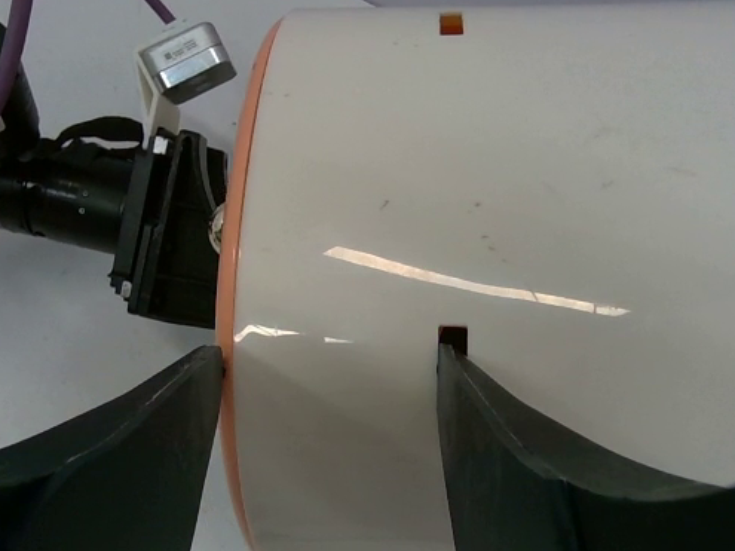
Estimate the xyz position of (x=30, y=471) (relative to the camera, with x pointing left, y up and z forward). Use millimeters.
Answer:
(42, -24, 69)

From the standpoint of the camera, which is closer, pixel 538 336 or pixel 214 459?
pixel 538 336

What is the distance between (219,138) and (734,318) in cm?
42.2

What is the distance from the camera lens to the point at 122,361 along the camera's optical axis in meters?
0.412

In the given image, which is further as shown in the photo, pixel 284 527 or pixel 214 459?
pixel 214 459

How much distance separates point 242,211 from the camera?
152mm

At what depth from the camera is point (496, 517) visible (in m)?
0.089

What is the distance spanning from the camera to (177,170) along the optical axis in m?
0.298

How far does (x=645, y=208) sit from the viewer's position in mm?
147

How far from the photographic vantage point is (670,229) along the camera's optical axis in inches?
5.71

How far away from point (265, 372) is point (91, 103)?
46.7 centimetres

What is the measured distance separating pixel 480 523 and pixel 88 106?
1.740ft

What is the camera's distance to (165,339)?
416 mm

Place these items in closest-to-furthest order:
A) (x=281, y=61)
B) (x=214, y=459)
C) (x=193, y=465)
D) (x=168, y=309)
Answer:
1. (x=193, y=465)
2. (x=281, y=61)
3. (x=168, y=309)
4. (x=214, y=459)

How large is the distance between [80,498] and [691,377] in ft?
0.433

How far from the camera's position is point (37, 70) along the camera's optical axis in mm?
539

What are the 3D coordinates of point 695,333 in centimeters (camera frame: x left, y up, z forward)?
(-7.9, -1.4, 14.0)

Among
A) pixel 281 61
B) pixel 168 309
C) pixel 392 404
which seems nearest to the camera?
pixel 392 404

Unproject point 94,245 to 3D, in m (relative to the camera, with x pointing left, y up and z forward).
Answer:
(0.157, 0.017, 0.330)

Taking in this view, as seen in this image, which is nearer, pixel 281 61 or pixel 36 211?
pixel 281 61

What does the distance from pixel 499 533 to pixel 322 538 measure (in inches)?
3.54

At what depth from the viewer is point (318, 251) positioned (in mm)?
146

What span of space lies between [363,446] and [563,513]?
0.295ft
